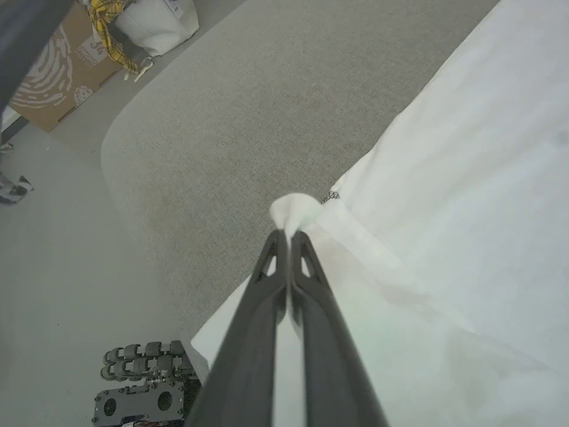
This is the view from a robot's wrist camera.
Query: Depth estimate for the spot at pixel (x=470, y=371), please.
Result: I'd say 5.2 inches.
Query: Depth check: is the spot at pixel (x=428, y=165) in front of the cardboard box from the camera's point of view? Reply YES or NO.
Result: YES.
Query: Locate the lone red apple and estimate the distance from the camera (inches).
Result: I can't see the lone red apple here.
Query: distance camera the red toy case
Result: This image doesn't seem to have a red toy case in it.
